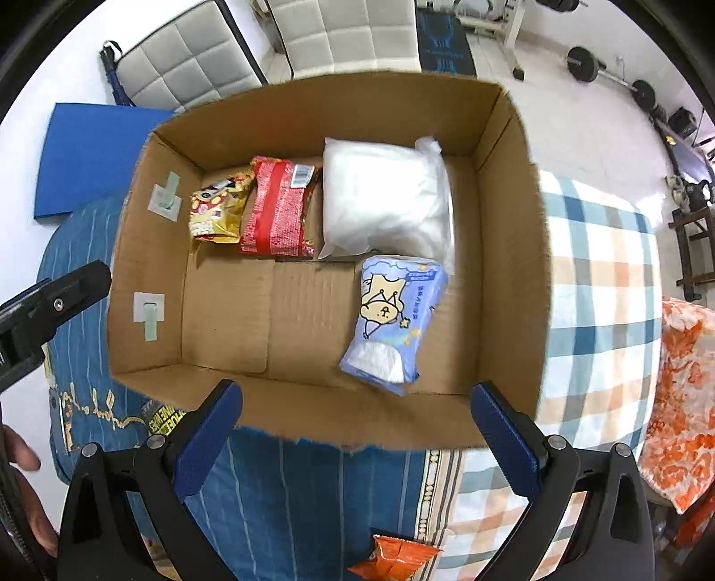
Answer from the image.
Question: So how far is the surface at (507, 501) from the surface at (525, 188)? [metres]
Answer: 0.316

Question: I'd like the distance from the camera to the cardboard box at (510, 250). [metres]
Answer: 0.178

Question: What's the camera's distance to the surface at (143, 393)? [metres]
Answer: 0.163

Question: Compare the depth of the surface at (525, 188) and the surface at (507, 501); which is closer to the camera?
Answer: surface at (525, 188)

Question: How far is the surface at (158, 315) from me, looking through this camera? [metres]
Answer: 0.239

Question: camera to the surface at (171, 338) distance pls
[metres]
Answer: 0.258

